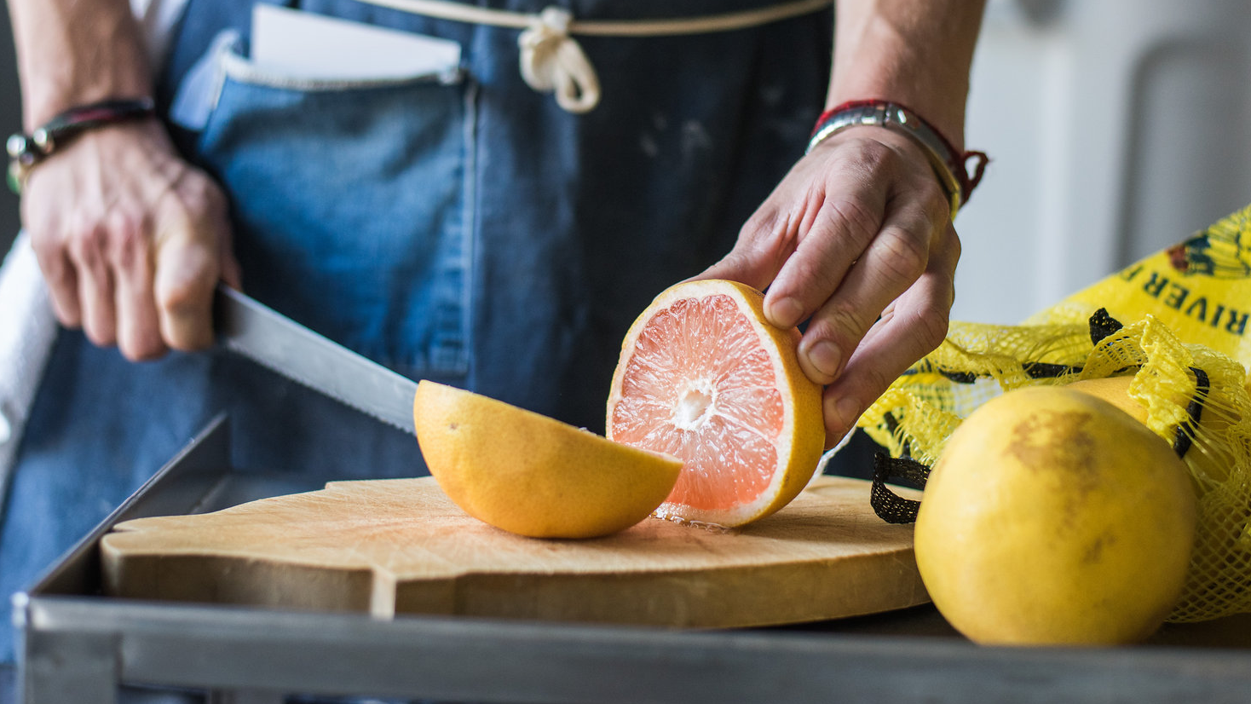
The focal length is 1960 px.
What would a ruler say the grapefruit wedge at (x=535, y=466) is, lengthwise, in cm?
10.3
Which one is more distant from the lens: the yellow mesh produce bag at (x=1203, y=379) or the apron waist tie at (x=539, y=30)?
apron waist tie
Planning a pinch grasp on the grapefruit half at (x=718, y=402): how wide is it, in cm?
10.7
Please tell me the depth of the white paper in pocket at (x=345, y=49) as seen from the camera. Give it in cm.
115.5
